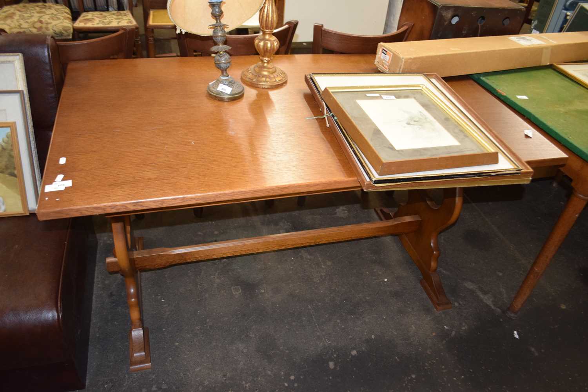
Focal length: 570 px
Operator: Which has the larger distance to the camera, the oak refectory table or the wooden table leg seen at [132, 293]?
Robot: the wooden table leg
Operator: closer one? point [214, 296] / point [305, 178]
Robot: point [305, 178]
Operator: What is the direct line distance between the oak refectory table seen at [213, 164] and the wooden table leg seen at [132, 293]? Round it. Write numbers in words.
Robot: two feet
